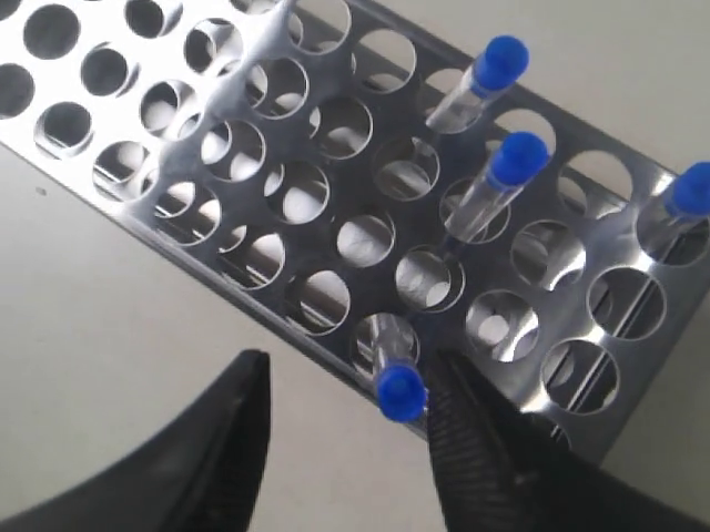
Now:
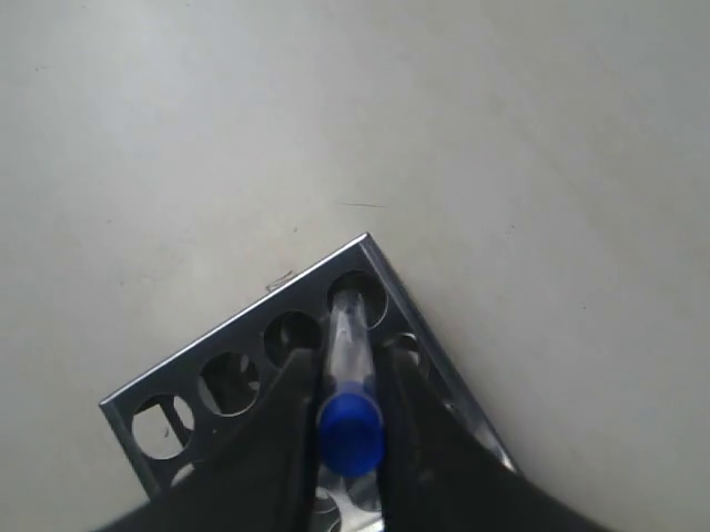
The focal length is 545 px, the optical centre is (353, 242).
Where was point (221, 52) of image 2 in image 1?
out of view
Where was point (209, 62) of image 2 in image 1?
out of view
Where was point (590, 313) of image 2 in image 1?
out of view
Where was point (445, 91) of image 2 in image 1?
out of view
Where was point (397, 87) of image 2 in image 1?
out of view
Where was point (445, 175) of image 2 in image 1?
out of view
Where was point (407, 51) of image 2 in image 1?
out of view
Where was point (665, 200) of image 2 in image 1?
out of view
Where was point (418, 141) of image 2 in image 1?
out of view
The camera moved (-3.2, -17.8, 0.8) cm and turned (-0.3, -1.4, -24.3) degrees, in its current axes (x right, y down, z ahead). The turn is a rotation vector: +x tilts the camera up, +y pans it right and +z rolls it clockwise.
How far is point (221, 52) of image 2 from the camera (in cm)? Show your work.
In image 1: out of view, so can't triangulate
Depth ≈ 29.4 cm
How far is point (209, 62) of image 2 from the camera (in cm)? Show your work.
In image 1: out of view, so can't triangulate
Depth ≈ 29.3 cm
